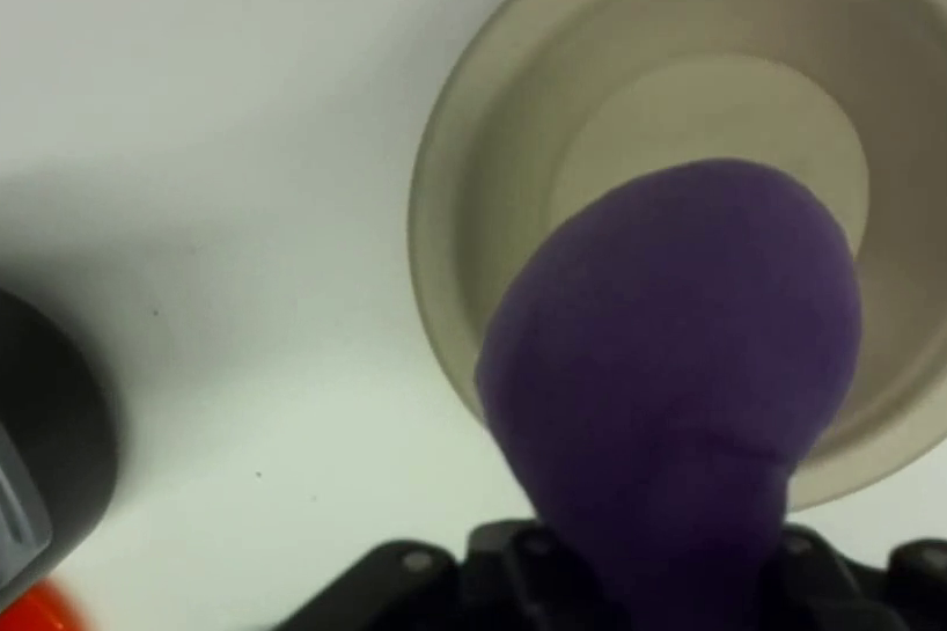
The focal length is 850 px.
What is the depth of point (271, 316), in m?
0.28
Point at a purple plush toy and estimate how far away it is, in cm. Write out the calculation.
Location: (669, 352)
Edge pixels: (587, 557), (747, 163)
Size in the image = √((747 − 587)² + (557 − 163)²) = 425 px
Real size ≈ 6.3 cm
Distance from the camera = focal length × real size ÷ size in the image = 850 × 6.3 ÷ 425 = 12.6 cm
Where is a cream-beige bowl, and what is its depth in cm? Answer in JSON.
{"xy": [880, 86], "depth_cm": 21.8}
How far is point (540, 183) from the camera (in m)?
0.24
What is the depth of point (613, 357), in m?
0.12
